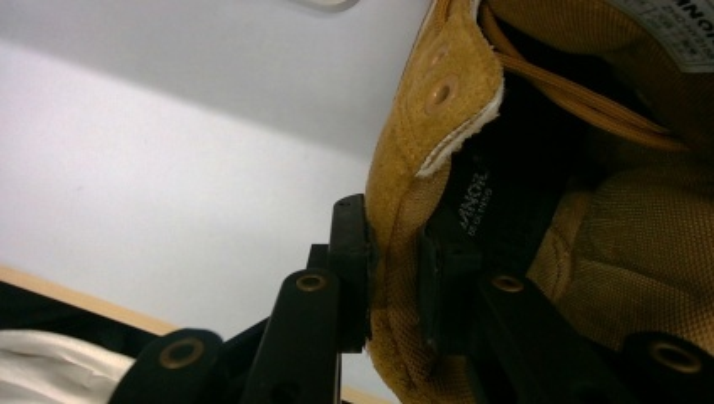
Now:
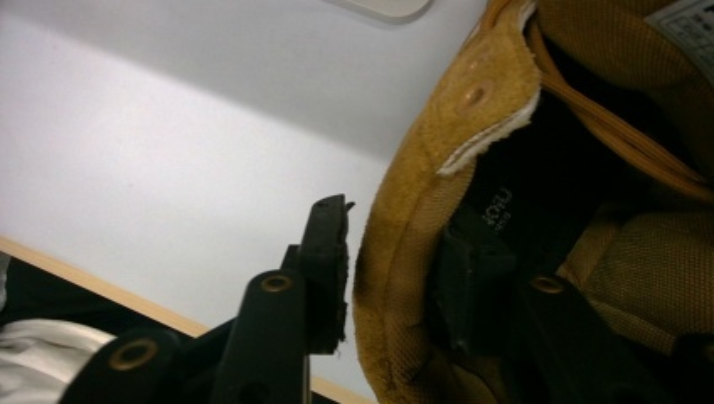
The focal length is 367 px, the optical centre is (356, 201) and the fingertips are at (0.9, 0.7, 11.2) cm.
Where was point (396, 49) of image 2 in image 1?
[337, 37]
